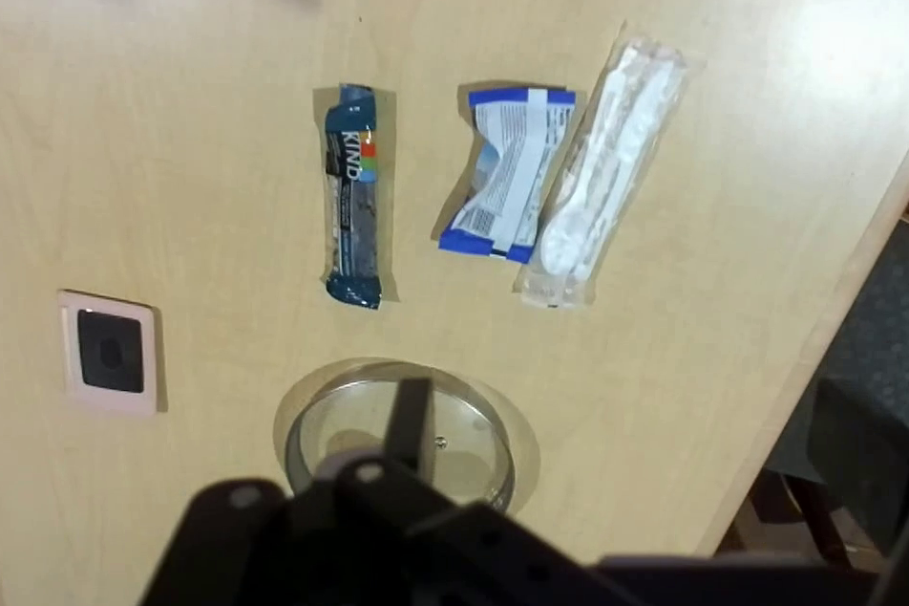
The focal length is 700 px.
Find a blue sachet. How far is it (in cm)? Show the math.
Position in the image: (513, 169)
Edges: (491, 256), (524, 86)
Span in pixels = √((524 - 491)² + (256 - 86)²) = 173 px
Real span ≈ 12.7 cm
Distance from the camera = focal length × real span / span in pixels = 700 × 12.7 / 173 = 51.4 cm
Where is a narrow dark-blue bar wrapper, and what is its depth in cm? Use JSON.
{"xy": [352, 201], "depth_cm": 50.8}
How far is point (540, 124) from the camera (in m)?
0.47
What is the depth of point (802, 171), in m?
0.50
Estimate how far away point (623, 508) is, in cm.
67.5
